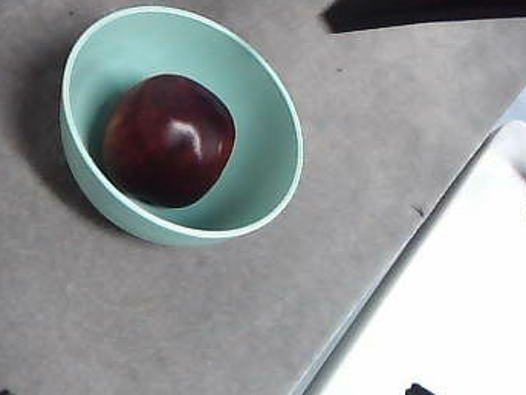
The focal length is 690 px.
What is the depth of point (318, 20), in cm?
47.2
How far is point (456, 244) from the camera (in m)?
0.452
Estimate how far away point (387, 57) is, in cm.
49.0
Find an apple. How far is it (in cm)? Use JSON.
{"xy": [168, 138], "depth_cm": 31.4}
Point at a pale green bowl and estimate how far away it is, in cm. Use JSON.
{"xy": [138, 43], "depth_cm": 35.1}
